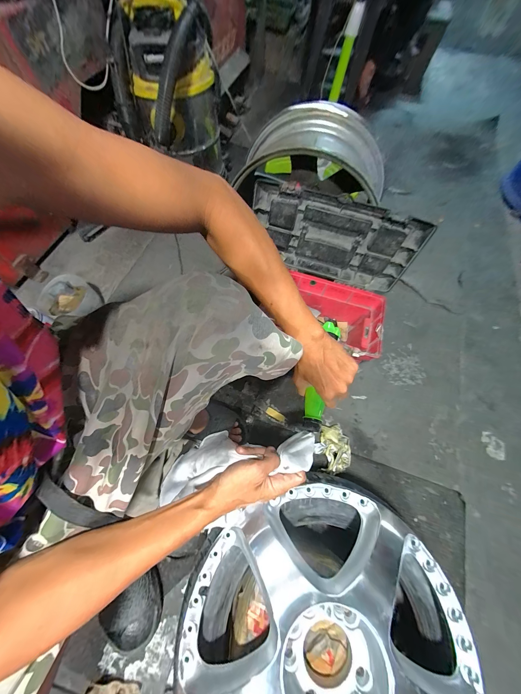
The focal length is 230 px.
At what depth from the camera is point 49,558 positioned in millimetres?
243

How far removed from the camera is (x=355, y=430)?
694 mm

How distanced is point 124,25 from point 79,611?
1244mm

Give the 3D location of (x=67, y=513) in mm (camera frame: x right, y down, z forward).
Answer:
(-221, 191, 262)

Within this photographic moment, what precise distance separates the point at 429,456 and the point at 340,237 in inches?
26.12

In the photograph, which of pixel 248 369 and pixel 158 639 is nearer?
pixel 248 369

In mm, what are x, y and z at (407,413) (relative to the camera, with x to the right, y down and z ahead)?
(447, 203, 722)

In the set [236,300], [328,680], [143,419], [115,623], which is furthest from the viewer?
[115,623]

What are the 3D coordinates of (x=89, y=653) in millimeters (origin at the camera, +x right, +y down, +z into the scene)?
(-347, 621, 464)

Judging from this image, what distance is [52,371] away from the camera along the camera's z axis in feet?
0.837

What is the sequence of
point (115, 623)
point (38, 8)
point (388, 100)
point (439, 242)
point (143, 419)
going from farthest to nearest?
point (388, 100) → point (439, 242) → point (38, 8) → point (115, 623) → point (143, 419)

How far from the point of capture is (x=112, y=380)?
0.248 meters

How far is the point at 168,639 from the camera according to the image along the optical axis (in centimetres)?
48.8

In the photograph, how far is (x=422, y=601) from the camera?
17.29 inches

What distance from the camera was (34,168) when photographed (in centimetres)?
16.4

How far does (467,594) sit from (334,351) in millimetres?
721

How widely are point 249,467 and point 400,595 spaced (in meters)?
0.593

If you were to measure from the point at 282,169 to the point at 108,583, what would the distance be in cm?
130.8

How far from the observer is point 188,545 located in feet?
1.820

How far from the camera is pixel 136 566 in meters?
0.252

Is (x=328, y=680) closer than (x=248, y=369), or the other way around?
(x=248, y=369)

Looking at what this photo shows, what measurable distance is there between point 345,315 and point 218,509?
0.670 metres

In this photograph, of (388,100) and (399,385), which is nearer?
(399,385)
